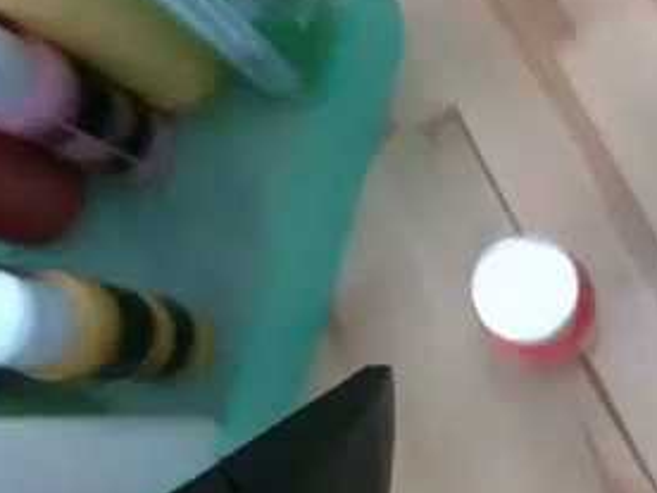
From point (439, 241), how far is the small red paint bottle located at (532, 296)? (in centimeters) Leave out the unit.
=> 11.4
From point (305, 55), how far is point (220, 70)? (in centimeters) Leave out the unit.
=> 5.4
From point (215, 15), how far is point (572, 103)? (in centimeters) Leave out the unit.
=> 13.5
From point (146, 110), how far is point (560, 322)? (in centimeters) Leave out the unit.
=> 21.0
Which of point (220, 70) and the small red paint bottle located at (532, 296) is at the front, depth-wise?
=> small red paint bottle located at (532, 296)
